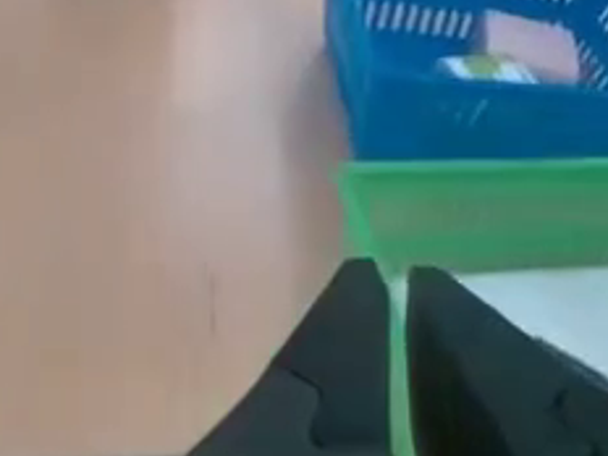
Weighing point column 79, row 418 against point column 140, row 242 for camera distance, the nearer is point column 79, row 418.
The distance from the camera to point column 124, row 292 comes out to 27.5 cm.
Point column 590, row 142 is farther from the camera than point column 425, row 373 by 24.2 cm.
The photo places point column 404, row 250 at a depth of 27.7 cm.
